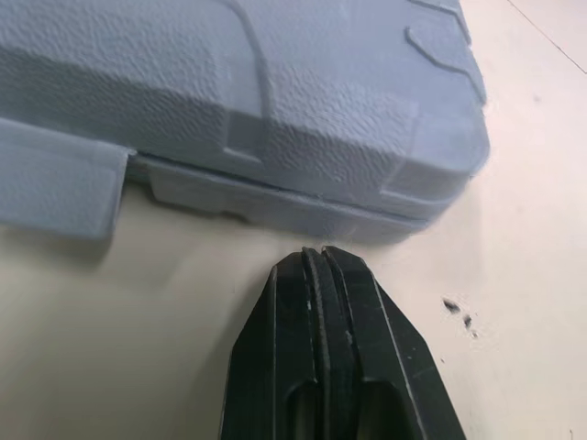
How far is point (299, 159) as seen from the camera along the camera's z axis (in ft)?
0.24

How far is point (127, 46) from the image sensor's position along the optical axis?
6.3 cm

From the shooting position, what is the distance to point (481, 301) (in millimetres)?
109

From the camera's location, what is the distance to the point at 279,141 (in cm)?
6.9

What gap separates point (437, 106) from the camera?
7.9 centimetres

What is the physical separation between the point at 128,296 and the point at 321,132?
0.189 feet

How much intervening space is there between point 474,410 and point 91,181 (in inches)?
4.18

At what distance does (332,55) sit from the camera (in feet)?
0.24

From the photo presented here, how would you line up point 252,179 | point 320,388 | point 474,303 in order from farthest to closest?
point 474,303 → point 252,179 → point 320,388

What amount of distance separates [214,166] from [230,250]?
0.096ft

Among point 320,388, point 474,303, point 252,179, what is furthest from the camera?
point 474,303

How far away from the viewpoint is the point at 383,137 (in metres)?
0.07

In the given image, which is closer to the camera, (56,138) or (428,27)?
(56,138)

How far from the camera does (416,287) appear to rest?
0.11 m

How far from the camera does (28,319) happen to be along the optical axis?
3.00 inches

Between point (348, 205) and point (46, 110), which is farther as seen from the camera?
point (348, 205)

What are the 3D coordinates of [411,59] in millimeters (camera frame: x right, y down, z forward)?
(27, -37, 82)

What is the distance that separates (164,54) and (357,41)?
0.04 meters

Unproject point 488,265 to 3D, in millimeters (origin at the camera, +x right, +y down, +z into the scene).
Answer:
(63, 14, 116)

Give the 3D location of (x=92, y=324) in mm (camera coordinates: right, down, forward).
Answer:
(-44, 23, 79)

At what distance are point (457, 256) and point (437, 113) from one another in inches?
2.15

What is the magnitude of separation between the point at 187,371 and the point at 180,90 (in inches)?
2.32
